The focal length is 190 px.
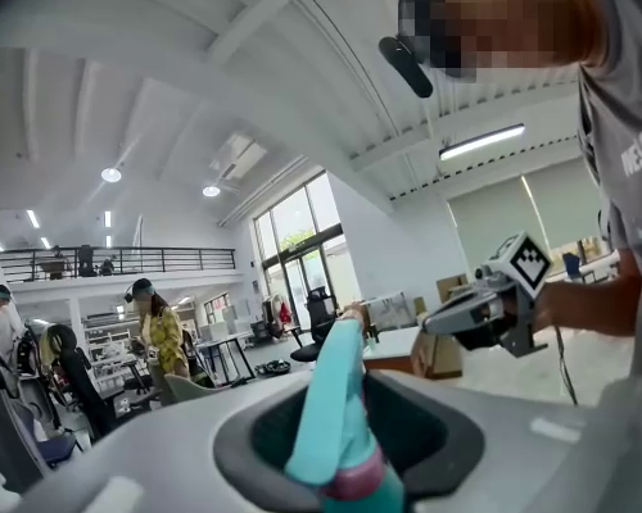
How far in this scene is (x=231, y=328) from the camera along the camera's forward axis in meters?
6.827

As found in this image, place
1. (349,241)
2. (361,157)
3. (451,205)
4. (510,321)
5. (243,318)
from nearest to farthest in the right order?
(510,321) < (361,157) < (451,205) < (349,241) < (243,318)

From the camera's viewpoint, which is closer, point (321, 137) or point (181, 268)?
point (321, 137)

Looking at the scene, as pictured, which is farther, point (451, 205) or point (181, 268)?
point (181, 268)

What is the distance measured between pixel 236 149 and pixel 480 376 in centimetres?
663.4

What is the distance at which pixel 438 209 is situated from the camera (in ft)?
11.684

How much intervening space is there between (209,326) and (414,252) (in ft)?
13.003

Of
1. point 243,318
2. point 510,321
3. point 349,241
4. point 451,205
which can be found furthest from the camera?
point 243,318

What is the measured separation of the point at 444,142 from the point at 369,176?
4.085ft

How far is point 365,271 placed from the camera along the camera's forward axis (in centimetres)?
442.9

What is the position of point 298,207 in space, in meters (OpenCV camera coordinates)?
(-0.715, -1.562, 6.085)

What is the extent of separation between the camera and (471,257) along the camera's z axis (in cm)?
320.0

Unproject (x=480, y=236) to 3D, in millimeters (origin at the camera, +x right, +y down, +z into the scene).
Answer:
(3145, -464, 3128)

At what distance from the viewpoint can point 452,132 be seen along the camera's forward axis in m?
1.829

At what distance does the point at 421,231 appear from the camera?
3.748 m

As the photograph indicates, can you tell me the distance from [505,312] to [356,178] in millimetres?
2564

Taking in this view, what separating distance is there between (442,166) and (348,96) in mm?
1826

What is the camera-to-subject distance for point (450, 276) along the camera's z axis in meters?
3.384

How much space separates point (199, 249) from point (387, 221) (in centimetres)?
625.8

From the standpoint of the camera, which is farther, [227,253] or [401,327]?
[227,253]

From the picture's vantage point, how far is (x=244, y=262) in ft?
23.313

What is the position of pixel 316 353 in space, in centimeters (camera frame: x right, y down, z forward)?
(-6.3, 106.2, 197.2)

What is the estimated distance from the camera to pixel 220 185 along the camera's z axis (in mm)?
5816
